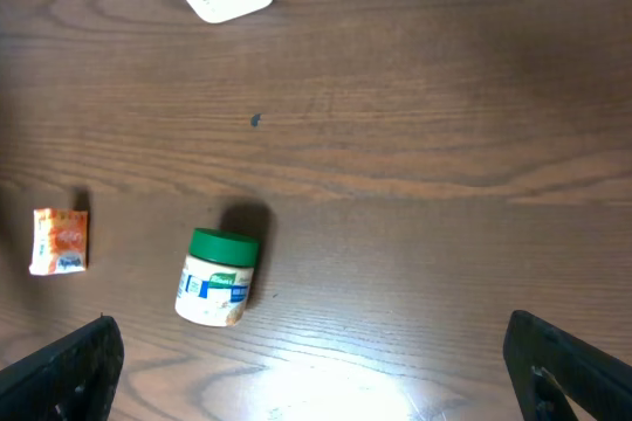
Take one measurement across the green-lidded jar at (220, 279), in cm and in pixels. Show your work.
Real size ≈ 6.3 cm
Endpoints: (182, 270), (248, 286)
Size in pixels = √((248 − 182)² + (286 − 270)²) = 68 px
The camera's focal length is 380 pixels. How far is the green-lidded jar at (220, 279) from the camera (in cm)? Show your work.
Distance from the camera = focal length × real size / size in pixels = 380 × 6.3 / 68 = 35.2 cm
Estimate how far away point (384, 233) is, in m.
0.37
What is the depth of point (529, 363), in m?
0.08
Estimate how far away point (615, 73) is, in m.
0.33
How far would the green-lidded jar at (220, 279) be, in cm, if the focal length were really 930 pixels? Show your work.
Distance from the camera = focal length × real size / size in pixels = 930 × 6.3 / 68 = 86.2 cm
